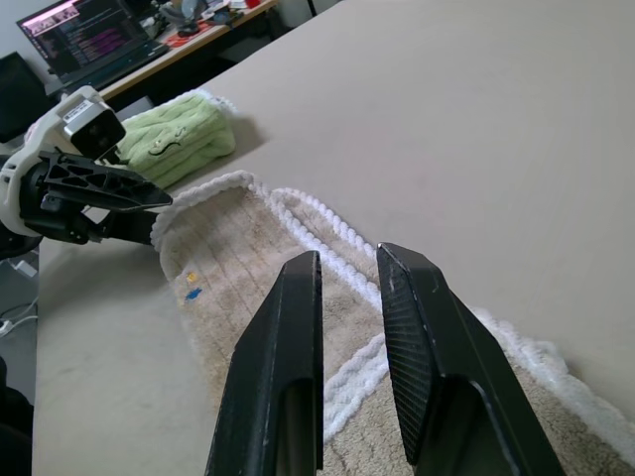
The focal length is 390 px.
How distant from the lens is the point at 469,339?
6.5 centimetres

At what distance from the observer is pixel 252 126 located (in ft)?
1.448

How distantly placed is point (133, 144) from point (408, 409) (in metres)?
0.423

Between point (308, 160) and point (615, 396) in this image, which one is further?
point (308, 160)

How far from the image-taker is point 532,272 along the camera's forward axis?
183mm

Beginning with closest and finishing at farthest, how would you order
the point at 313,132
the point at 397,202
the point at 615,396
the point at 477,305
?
1. the point at 615,396
2. the point at 477,305
3. the point at 397,202
4. the point at 313,132

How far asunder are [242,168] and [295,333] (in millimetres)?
332

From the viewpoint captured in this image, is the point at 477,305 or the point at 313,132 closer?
the point at 477,305

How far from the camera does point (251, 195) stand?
0.299 metres

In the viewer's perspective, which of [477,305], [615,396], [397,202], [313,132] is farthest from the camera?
[313,132]

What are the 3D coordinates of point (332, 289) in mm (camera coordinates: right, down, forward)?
(10, 28, 216)

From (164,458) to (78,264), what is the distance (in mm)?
242

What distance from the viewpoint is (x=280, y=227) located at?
0.899 ft

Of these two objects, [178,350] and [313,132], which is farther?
[313,132]

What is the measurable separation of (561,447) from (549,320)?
0.054 m

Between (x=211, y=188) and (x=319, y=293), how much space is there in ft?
0.776

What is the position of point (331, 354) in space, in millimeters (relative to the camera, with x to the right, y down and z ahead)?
(8, 55, 185)

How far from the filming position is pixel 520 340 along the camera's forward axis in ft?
0.517

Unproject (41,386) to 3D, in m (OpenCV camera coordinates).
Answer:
(-0.185, 0.100, 0.261)

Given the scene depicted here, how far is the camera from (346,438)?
5.94 inches

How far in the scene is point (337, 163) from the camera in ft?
1.033

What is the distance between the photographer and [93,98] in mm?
303
